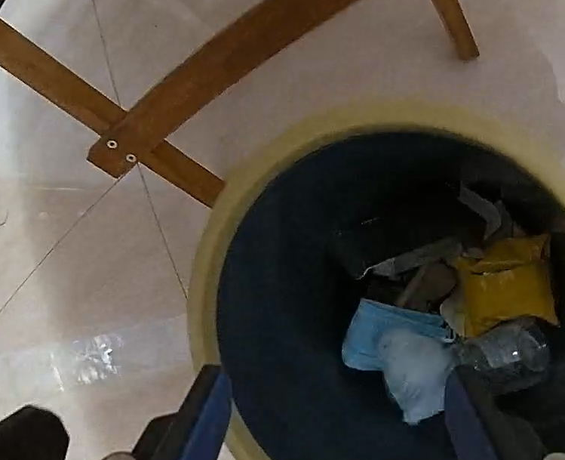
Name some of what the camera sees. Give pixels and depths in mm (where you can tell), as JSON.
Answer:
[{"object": "yellow packet", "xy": [510, 285], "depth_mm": 314}, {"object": "light blue face mask", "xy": [374, 338], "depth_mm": 360}, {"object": "clear plastic bottle", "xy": [510, 353]}, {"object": "white crumpled wad", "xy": [416, 372], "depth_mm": 334}]

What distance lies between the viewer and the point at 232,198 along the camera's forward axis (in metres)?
0.252

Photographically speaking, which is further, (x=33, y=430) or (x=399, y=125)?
(x=399, y=125)

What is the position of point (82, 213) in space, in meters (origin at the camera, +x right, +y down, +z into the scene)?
(-0.339, -0.031, 0.729)

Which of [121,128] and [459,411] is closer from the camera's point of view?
[459,411]

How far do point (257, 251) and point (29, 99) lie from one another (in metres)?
0.819

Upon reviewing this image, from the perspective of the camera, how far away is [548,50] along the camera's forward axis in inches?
14.82

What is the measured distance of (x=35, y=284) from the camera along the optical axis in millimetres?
823

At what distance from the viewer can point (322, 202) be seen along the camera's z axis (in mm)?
310

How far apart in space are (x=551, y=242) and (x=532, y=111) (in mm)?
149

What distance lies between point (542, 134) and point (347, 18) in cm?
25.2

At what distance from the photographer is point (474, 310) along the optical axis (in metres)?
0.329

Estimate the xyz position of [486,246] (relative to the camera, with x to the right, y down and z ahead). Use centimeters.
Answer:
(16.3, 1.2, 34.4)

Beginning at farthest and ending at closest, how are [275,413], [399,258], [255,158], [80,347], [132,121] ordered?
[80,347] > [132,121] > [399,258] > [275,413] > [255,158]

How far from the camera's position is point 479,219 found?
1.172 ft

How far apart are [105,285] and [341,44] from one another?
1.648 feet

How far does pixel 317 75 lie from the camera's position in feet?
1.654

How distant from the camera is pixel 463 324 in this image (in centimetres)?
34.7
